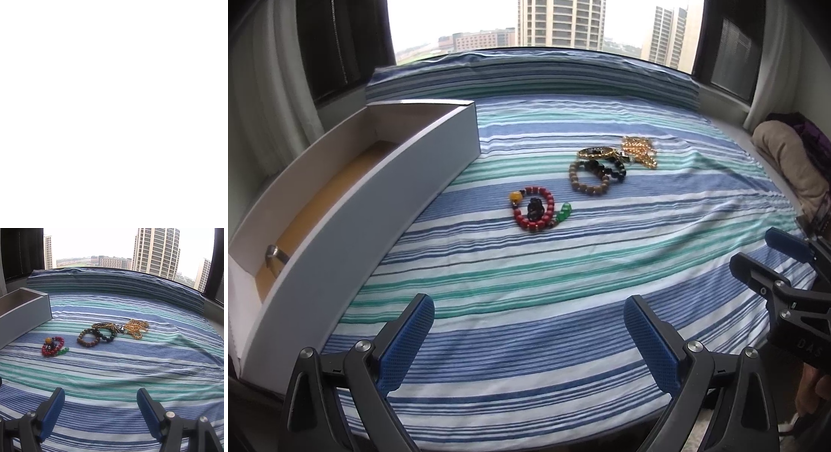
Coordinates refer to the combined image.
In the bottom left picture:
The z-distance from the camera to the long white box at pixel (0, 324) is 26 centimeters.
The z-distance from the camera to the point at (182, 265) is 69 centimeters.
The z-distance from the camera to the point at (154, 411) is 8 centimeters.
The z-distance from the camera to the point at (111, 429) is 17 centimeters.
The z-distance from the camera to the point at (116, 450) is 14 centimeters.
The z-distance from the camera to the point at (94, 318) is 45 centimeters.
